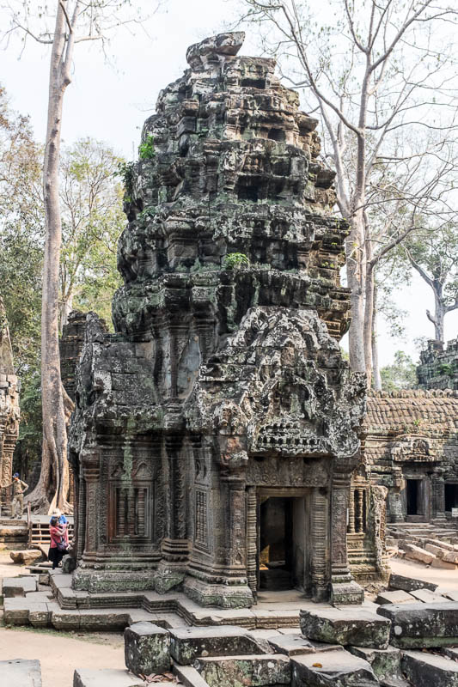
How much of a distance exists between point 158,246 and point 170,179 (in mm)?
1135

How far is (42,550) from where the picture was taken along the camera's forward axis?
1673 cm

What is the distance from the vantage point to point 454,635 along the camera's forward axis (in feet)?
25.3

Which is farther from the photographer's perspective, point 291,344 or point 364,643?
point 291,344

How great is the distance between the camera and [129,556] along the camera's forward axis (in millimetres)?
10578

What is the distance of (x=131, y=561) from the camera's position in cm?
1055

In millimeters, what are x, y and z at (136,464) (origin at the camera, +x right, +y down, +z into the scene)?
(-1268, 1650, 10820)

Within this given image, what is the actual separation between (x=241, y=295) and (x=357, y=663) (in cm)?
522

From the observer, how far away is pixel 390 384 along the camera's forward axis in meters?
47.3

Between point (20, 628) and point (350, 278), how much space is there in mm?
14899

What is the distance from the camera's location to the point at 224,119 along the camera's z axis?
11.6m

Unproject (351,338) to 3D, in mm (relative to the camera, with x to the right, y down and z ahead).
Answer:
(3375, -131, 21906)

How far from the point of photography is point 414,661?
7125mm

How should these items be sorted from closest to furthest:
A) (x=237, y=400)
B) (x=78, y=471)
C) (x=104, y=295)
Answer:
(x=237, y=400) < (x=78, y=471) < (x=104, y=295)

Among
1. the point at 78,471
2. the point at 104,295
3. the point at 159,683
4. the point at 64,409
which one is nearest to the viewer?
the point at 159,683

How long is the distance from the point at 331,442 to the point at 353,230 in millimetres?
13136

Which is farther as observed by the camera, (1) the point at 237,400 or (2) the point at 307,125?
(2) the point at 307,125

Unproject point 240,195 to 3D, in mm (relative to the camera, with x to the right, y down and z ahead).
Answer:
(162, -2151, 11492)

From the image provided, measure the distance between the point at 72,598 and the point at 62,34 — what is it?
1659 centimetres

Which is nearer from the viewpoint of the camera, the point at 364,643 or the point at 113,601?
the point at 364,643

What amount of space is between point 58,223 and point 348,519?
42.6 ft

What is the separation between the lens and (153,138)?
12.4m

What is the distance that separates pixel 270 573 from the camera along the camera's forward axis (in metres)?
10.9
